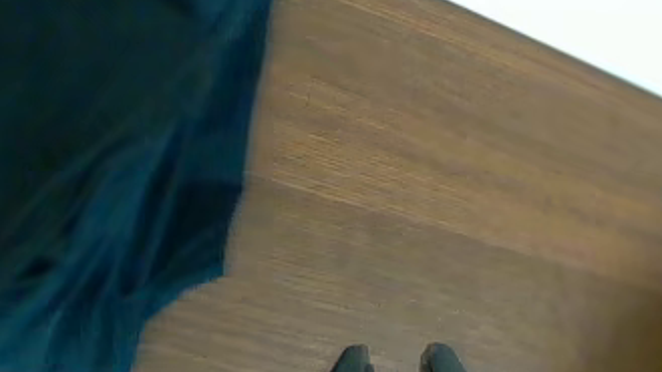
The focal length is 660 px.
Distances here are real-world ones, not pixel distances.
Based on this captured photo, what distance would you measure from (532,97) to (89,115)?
0.290 metres

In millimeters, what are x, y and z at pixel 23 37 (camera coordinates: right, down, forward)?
(-124, -61, 276)

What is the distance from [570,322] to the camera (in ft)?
1.441

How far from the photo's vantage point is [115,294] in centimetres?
31.8

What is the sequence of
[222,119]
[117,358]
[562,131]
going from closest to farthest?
1. [117,358]
2. [222,119]
3. [562,131]

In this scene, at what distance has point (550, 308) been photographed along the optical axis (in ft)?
1.428

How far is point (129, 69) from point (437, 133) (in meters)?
0.199

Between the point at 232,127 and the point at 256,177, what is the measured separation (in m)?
0.036

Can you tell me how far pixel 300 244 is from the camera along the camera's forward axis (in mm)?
381

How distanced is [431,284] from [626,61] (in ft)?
0.703

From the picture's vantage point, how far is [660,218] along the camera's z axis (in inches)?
18.69

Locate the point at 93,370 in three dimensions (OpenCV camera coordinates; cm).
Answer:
(-10.6, 8.3, 31.4)

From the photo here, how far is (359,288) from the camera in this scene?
0.391 m

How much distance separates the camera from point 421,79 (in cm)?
41.5

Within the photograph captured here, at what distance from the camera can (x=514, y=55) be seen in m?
0.441

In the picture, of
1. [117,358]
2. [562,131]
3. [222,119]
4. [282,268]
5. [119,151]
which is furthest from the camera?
[562,131]

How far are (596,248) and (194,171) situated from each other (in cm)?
28.6

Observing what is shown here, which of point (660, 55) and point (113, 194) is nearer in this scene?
point (113, 194)

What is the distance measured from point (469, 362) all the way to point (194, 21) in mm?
262

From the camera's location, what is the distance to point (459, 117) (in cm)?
42.3

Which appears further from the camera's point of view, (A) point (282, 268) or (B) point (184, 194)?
(A) point (282, 268)

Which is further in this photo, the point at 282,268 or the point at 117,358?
the point at 282,268

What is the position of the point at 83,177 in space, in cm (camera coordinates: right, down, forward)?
(-10.4, -0.4, 29.1)
